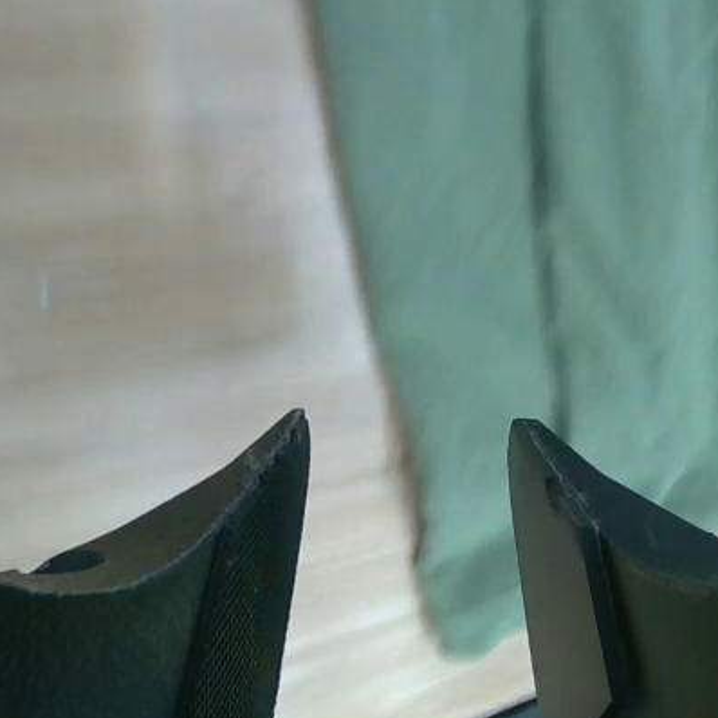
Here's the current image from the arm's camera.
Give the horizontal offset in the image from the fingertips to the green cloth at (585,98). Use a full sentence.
With respect to the gripper tips, the lateral displacement of the green cloth at (585,98) is 5.1 centimetres to the right.
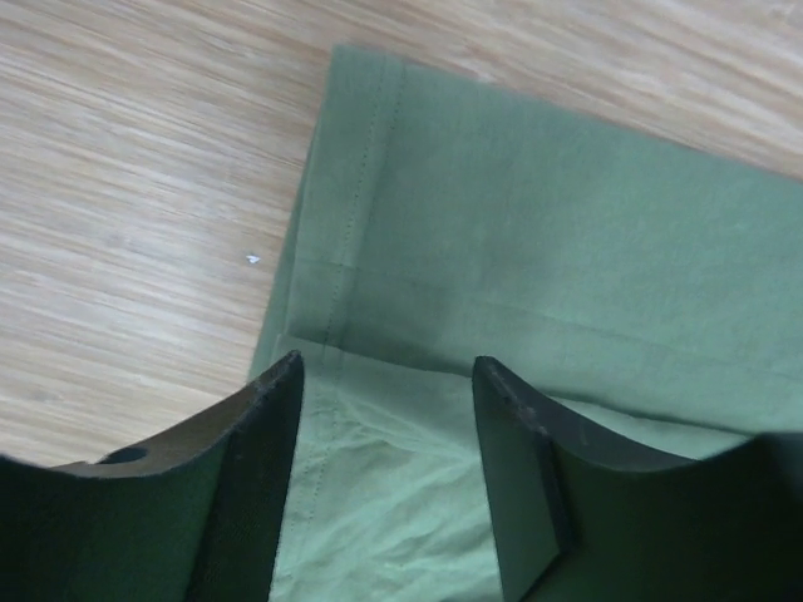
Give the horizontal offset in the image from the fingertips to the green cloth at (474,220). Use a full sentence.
With respect to the gripper tips, the lateral displacement of the green cloth at (474,220) is 2.9 centimetres to the right.
